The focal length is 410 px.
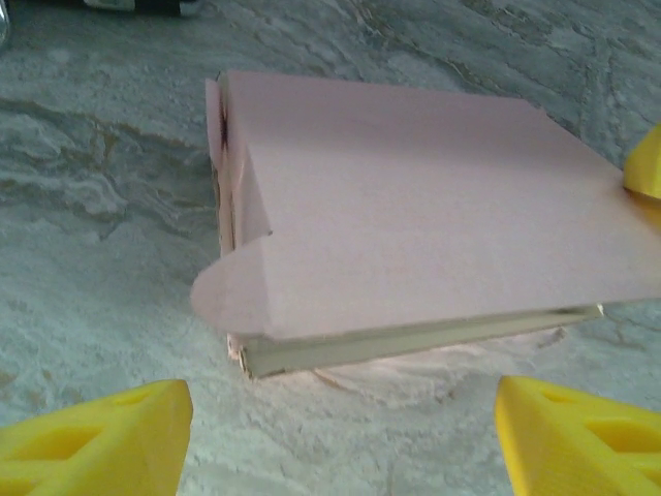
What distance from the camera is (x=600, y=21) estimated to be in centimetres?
40.4

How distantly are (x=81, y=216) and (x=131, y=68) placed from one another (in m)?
0.098

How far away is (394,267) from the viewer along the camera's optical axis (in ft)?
0.377

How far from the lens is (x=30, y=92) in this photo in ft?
0.693

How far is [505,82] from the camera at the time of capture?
1.059ft

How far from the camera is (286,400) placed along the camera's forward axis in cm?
18.5

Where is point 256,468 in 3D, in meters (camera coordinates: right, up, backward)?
(-0.034, -0.094, -0.171)

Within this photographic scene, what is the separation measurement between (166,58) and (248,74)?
0.263 ft

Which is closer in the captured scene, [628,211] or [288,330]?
[288,330]

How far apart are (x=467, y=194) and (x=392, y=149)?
3.5 cm

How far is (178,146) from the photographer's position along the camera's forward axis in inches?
8.73

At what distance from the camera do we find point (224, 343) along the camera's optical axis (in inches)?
7.40

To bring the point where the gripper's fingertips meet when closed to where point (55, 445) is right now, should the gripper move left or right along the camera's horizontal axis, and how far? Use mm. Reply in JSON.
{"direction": "left", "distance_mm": 51}

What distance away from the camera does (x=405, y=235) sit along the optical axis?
125 mm

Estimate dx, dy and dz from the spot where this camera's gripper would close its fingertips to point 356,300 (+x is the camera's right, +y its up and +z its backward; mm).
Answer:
(4, 22, -12)

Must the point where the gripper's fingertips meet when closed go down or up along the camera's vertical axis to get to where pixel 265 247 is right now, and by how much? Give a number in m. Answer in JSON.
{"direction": "up", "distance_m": 0.035}

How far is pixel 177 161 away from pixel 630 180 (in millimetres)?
221

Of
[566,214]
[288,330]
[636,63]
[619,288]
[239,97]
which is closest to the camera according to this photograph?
[288,330]

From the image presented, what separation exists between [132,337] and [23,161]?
0.105 metres

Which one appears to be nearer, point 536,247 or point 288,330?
point 288,330

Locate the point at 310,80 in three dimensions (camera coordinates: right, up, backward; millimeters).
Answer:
(-13, 86, -207)

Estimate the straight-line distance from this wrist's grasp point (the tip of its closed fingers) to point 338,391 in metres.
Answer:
0.106

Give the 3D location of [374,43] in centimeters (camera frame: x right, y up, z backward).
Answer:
(2.9, 15.2, -29.8)

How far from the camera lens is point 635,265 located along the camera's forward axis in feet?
0.467

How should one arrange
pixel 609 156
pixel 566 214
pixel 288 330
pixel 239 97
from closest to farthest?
pixel 288 330, pixel 566 214, pixel 239 97, pixel 609 156

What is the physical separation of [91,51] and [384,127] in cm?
18.2

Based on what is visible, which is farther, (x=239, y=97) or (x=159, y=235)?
(x=159, y=235)
